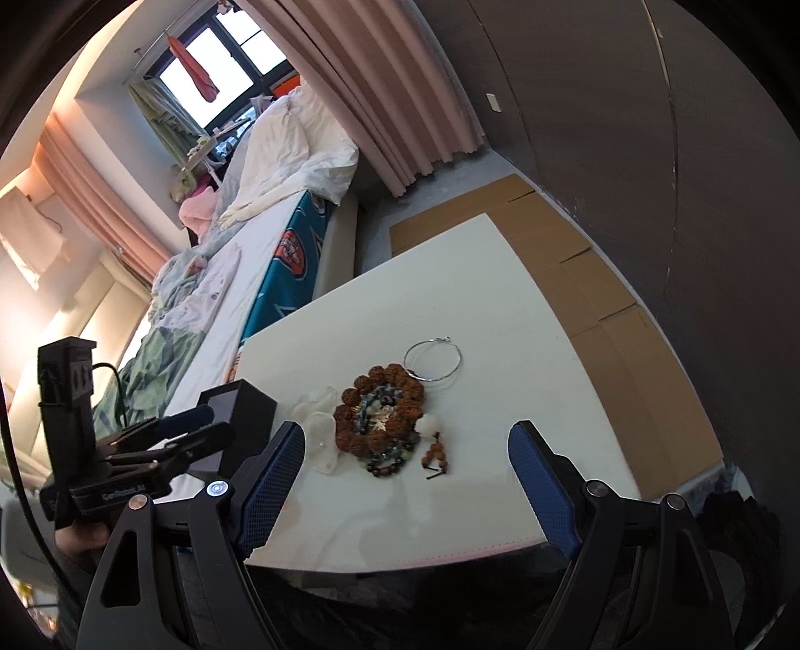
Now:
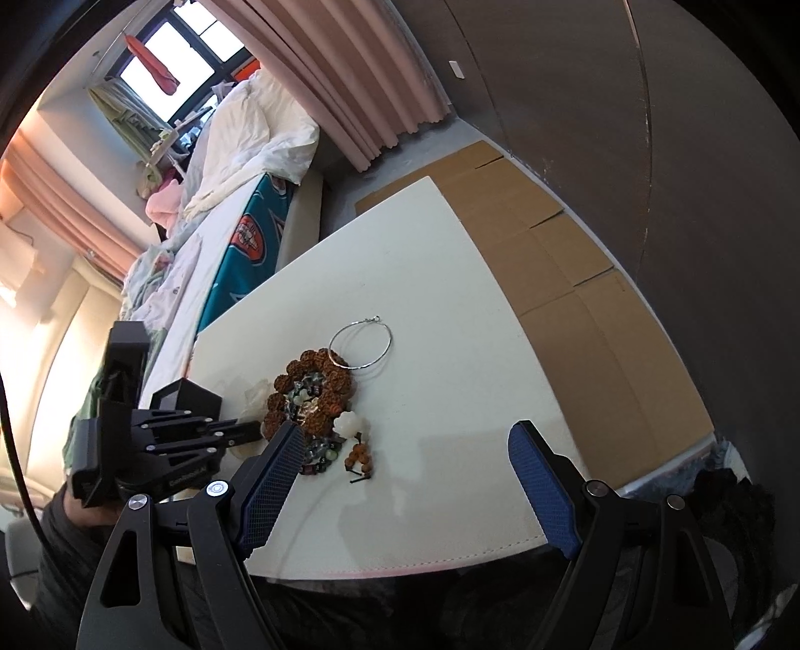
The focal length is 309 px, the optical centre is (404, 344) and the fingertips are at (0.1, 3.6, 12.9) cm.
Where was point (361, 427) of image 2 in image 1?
[439, 428]
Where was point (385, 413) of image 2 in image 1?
[459, 419]
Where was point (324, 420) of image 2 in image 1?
[403, 423]
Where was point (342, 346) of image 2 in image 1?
[413, 361]
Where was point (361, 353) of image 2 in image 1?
[431, 368]
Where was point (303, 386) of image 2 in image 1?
[376, 396]
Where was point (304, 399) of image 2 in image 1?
[376, 408]
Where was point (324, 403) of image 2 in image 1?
[404, 408]
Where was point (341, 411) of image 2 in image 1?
[421, 413]
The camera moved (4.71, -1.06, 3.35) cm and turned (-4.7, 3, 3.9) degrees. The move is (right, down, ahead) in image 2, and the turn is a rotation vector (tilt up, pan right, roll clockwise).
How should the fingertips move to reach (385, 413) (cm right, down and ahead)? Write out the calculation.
In image 1: (459, 419)
Lens distortion: small
Without the rotation = (459, 419) rotated by (4.7, -3, -3.9) degrees = (446, 389)
Parallax in x = 446 - 385 = 61 px
Pixels from centre = 446 - 404 = 42 px
Depth = (focal length · move right - pixels from centre · move ahead) / parallax = (309 · 4.71 - 42 · 3.35) / 61 = (1455.39 - 140.7) / 61 = 1314.69 / 61 = 21.6 cm
Right of the camera ≈ -1.3 cm
Down from the camera ≈ 5.0 cm
From the fingertips = (right, down, depth) - fingertips = (-1.3, 5.0, 21.6) - (0.1, 3.6, 12.9) = (-1.4, 1.4, 8.7) cm
Would closing now pinch that exact spot? no
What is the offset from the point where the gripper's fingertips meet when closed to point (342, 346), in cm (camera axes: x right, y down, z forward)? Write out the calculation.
In image 1: (413, 361)
Lens distortion: small
Without the rotation = (413, 361) rotated by (4.7, -3, -3.9) degrees = (397, 336)
Parallax in x = 397 - 342 = 55 px
Pixels from centre = 397 - 404 = -7 px
Depth = (focal length · move right - pixels from centre · move ahead) / parallax = (309 · 4.71 - (-7) · 3.35) / 55 = (1455.39 - (-23.45)) / 55 = 1478.84 / 55 = 26.9 cm
Right of the camera = (x - centre x) · depth / focal length = (342 - 404) · 26.9 / 309 = -5.4 cm
Down from the camera = (y - centre y) · depth / focal length = (346 - 344) · 26.9 / 309 = 0.2 cm
From the fingertips = (right, down, depth) - fingertips = (-5.4, 0.2, 26.9) - (0.1, 3.6, 12.9) = (-5.5, -3.4, 14.0) cm
Would closing now pinch that exact spot? no
